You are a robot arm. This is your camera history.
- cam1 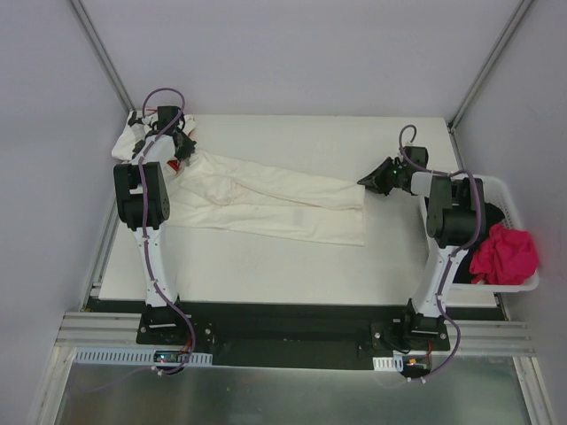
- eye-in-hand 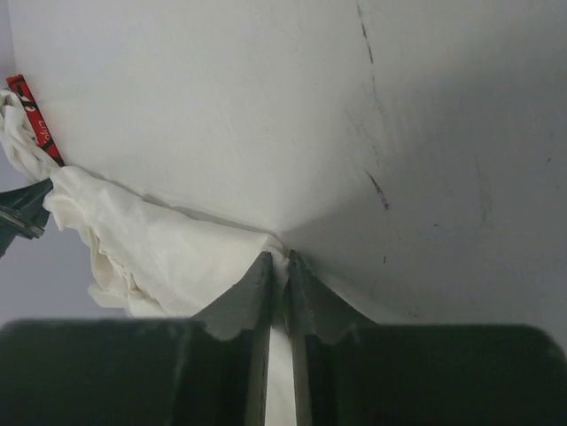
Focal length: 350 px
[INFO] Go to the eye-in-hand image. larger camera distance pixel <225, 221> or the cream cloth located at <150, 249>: the cream cloth located at <150, 249>
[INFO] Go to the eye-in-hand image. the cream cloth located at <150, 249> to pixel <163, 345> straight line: 0.289 metres
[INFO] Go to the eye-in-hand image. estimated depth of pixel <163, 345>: 0.032 metres
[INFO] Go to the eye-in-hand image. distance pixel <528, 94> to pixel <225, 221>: 0.152 metres
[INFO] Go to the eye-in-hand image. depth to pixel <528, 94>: 0.068 metres
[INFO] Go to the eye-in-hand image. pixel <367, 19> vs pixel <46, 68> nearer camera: pixel <367, 19>
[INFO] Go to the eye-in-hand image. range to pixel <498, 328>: 0.033 metres
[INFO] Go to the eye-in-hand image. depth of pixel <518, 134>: 0.072 metres
